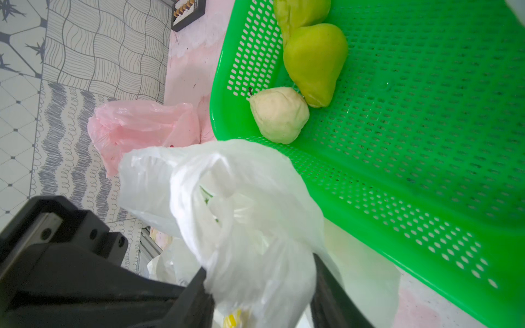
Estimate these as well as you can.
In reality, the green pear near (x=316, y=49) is 7.1 cm wide.
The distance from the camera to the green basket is 19.7 cm.
